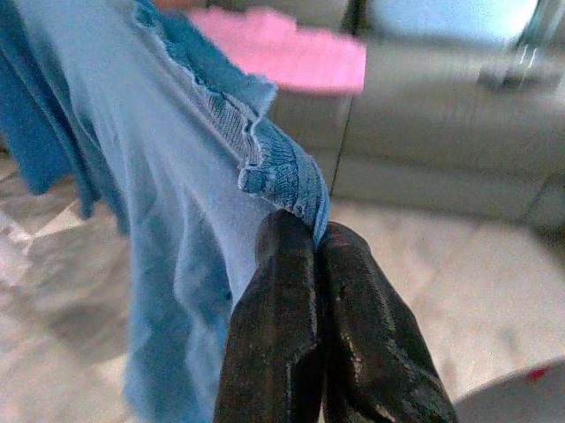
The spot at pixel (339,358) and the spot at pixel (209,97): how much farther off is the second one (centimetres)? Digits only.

5.1

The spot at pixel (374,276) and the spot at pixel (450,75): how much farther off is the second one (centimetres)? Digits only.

85.3

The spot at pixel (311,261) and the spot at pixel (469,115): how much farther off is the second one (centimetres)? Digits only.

77.1

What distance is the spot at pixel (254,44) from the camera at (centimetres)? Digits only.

94.6

